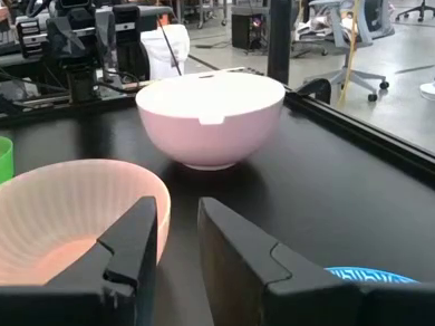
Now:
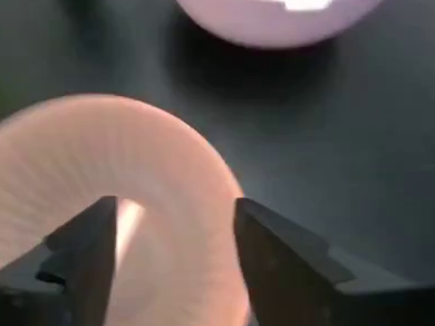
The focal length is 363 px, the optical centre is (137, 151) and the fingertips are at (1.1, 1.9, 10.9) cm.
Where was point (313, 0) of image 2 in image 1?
[216, 118]
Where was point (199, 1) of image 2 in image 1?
[161, 132]
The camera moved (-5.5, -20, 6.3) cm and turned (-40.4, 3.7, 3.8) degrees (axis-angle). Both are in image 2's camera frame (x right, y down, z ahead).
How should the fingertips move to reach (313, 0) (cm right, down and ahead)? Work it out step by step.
Same point in image 1: (216, 118)
Lens distortion: small
With the camera's turn undone = (216, 118) rotated by (40.4, -3.7, -3.8) degrees = (204, -224)
Parallax in y = -224 − 0 = -224 px
Pixels from centre = -224 − 151 = -375 px
Depth = (focal length × move down − pixels from centre × move ahead) / parallax = (363 × (-20) − (-375) × 6.3) / (-224) = (-7260 − (-2362.5)) / (-224) = -4897.5 / (-224) = 21.9 cm
Right of the camera ≈ 10.8 cm
Down from the camera ≈ -9.2 cm
From the fingertips = (right, down, depth) − fingertips = (10.8, -9.2, 21.9) − (1.1, 1.9, 10.9) = (9.7, -11.1, 11.0) cm
Is that point where the fingertips would close? no
